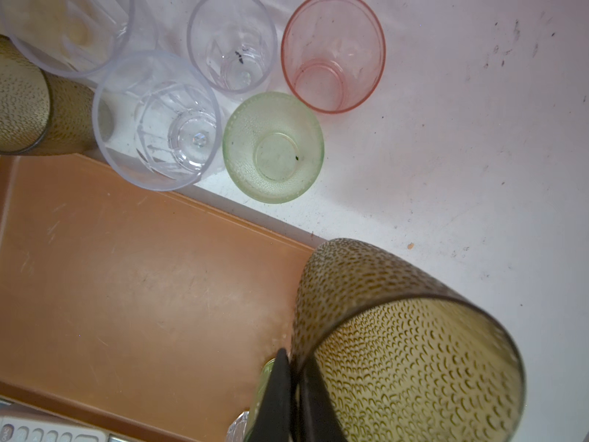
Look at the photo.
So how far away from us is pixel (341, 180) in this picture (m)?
0.26m
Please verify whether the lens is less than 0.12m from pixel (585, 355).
No
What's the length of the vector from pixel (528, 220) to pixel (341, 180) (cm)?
21cm
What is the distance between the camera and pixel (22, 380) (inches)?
11in
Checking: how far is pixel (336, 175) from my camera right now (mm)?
260mm
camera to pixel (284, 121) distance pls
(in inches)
7in
